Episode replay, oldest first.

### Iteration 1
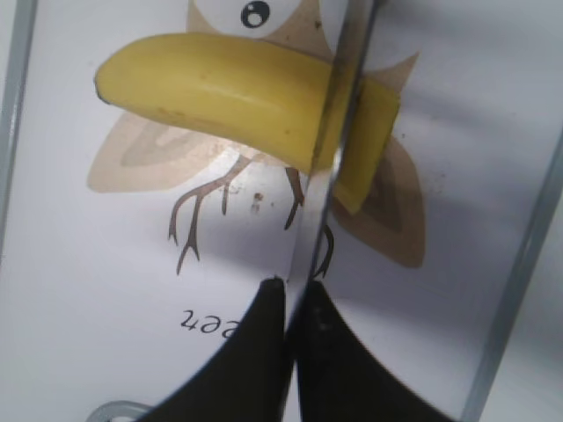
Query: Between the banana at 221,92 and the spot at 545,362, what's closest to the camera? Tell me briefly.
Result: The banana at 221,92.

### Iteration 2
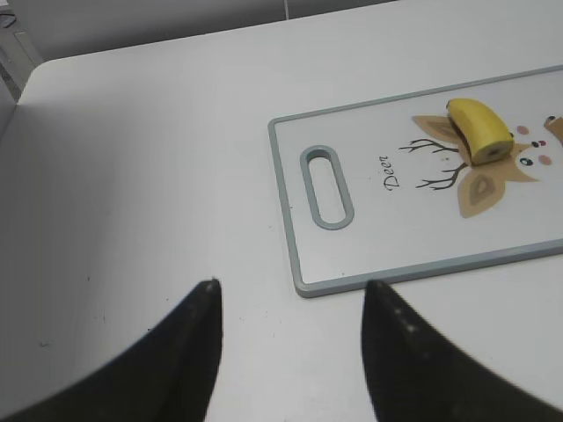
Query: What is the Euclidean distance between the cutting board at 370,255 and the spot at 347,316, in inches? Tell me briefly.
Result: Estimated: 2.2 in.
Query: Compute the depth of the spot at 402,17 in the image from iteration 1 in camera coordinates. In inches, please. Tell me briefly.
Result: The spot at 402,17 in the image from iteration 1 sits about 6.1 in away.
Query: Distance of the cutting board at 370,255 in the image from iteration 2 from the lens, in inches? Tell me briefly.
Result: Estimated at 14.6 in.
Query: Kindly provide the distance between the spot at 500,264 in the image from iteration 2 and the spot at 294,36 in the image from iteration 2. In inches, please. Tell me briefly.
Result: Close to 16.0 in.
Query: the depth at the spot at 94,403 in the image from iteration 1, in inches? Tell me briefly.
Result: 7.6 in from the camera.
